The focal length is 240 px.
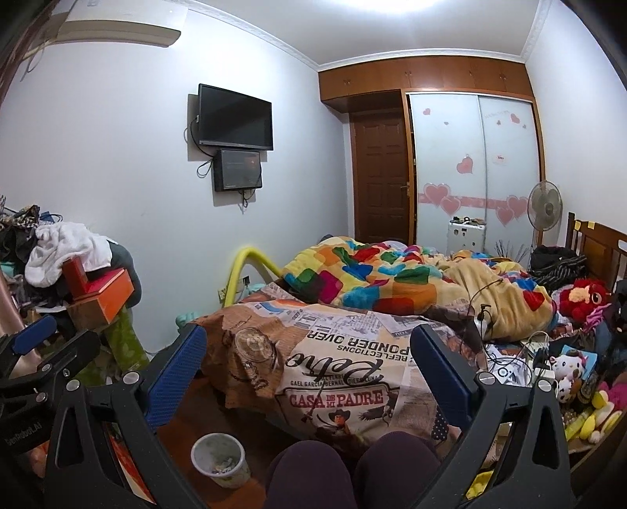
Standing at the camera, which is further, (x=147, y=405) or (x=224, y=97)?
(x=224, y=97)

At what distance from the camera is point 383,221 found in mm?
3191

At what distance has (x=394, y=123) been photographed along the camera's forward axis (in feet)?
8.795

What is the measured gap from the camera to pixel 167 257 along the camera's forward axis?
126.1 cm

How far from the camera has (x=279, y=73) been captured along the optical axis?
5.949 feet

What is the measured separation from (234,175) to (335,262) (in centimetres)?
90.4

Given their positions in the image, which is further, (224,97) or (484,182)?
(484,182)

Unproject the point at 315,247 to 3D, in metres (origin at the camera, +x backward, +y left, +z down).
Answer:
(-1.387, -0.055, -0.068)

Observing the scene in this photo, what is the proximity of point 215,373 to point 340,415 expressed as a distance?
0.476 metres

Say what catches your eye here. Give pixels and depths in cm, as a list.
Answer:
- colourful blanket (376, 274): 115.0 cm
- printed sheet (336, 375): 59.1 cm

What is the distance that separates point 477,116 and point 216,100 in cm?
238.5

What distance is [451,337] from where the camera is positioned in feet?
2.182

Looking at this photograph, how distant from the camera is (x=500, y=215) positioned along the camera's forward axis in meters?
1.839

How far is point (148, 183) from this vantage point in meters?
1.085

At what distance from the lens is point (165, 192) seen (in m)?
1.191

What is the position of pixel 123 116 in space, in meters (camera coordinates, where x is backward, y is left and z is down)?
(-0.842, 0.980, -0.763)

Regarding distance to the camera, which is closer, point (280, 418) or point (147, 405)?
point (147, 405)

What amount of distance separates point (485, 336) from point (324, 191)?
2405mm
